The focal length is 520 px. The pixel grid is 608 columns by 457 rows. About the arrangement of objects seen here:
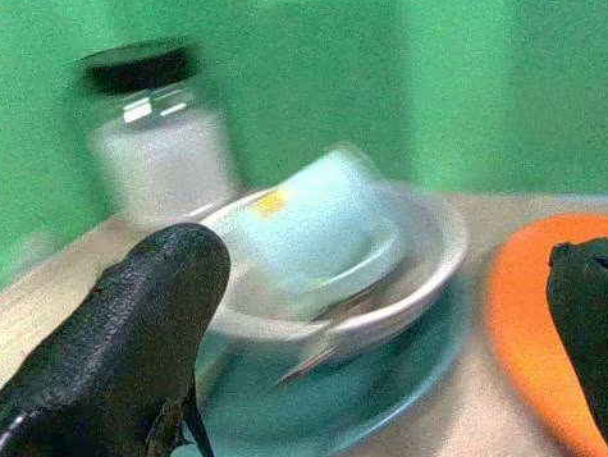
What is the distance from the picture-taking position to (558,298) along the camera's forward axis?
94 millimetres

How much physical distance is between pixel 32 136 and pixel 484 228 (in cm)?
35.4

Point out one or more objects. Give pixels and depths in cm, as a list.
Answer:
- teal plate (315, 417): 25.0 cm
- pale cup (315, 224): 25.9 cm
- white bowl (423, 270): 26.2 cm

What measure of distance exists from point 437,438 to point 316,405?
58 millimetres

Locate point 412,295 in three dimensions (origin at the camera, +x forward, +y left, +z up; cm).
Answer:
(23.2, -4.9, -3.0)

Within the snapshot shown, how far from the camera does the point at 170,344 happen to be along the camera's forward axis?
0.079 meters

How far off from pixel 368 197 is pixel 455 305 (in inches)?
2.89

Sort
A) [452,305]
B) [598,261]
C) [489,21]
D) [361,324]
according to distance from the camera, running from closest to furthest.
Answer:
[598,261] → [361,324] → [452,305] → [489,21]

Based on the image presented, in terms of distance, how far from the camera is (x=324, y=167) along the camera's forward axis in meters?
0.278

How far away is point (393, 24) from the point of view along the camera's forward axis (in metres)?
0.391

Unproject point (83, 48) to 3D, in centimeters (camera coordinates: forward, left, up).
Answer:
(44.3, 18.3, 15.1)

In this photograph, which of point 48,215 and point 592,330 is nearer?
point 592,330

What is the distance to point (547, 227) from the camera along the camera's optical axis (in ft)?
1.140

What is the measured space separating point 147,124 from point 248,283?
207 mm

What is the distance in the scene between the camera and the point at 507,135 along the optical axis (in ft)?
1.316

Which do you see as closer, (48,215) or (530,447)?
(530,447)

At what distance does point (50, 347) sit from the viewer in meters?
0.065

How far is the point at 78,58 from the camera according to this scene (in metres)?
0.441
